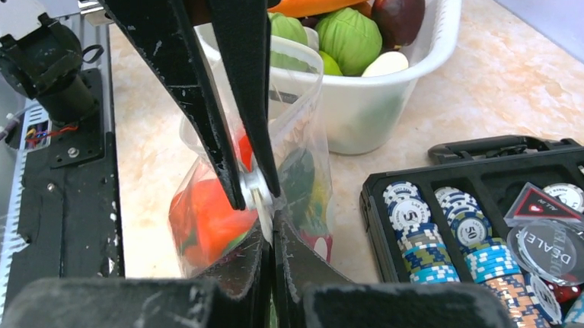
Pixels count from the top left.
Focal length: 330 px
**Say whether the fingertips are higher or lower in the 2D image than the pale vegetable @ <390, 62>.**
Lower

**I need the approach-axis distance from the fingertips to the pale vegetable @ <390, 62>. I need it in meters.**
Around 0.32 m

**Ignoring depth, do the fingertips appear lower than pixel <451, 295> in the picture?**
No

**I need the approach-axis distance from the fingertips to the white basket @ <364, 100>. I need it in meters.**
Around 0.18 m

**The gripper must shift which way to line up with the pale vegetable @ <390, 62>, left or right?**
Right

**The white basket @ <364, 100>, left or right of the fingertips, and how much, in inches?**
3 in right

